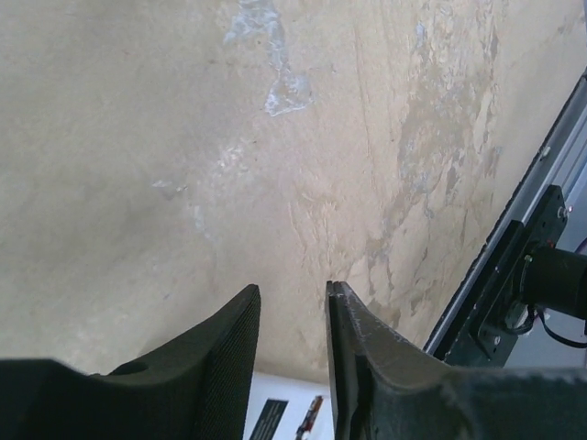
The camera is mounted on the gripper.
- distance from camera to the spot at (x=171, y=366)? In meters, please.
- ~0.075 m
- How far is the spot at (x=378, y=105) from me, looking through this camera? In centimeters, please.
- ~24.4 cm
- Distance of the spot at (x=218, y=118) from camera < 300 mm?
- Yes
